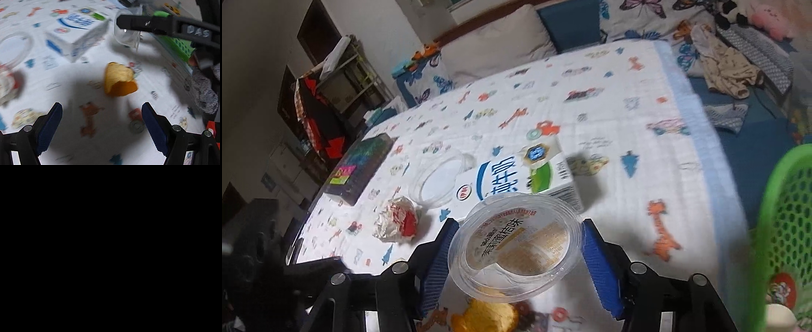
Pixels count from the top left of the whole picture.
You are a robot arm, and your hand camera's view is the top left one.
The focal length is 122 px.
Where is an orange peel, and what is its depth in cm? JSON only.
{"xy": [119, 79], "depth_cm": 15.9}
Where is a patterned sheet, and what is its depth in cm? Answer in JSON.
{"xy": [26, 20], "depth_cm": 22.8}
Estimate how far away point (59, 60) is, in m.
0.187
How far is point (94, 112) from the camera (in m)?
0.154
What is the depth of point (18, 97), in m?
0.140
